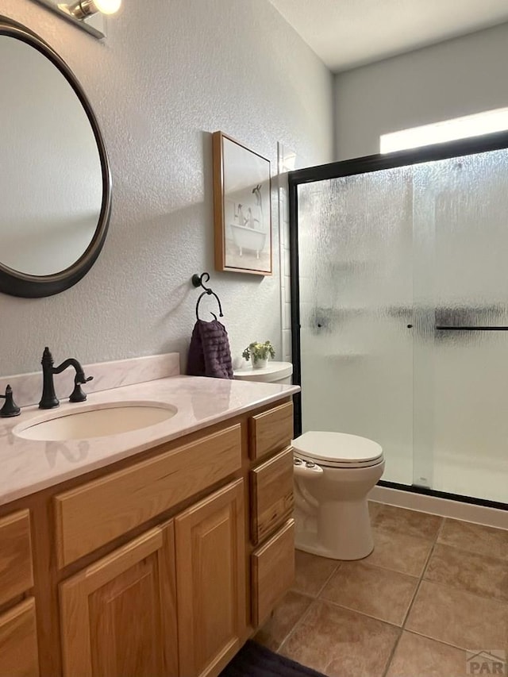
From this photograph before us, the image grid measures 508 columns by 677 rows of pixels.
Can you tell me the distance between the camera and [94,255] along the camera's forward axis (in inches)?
55.3

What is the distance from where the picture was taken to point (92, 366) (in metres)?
1.41

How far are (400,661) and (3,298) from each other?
1.55 meters

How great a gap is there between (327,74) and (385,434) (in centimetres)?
244

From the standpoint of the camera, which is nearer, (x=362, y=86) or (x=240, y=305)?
(x=240, y=305)

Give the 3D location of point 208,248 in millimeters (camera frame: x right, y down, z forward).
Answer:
(-200, -393, 1953)

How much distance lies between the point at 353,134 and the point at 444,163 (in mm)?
1082

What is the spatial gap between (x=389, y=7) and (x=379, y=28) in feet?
0.66

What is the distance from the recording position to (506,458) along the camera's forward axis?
2289 millimetres

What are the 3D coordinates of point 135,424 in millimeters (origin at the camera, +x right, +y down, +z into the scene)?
(-345, 249, 1294)

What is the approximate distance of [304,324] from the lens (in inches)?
107

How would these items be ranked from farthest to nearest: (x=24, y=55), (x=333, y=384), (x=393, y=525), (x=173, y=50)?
(x=333, y=384)
(x=393, y=525)
(x=173, y=50)
(x=24, y=55)

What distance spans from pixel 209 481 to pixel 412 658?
88cm

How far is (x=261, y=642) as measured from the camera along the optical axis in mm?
1425

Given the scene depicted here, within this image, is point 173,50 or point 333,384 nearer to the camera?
point 173,50

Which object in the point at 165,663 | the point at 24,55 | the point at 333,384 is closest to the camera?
the point at 165,663

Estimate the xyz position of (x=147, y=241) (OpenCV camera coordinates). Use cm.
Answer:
(-39, -36, 164)

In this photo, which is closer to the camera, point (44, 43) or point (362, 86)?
point (44, 43)

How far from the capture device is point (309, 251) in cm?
269

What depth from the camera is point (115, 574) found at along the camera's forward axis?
855mm

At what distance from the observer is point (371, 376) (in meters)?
2.55

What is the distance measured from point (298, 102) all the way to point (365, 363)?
1.62 m

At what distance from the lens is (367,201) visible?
251cm
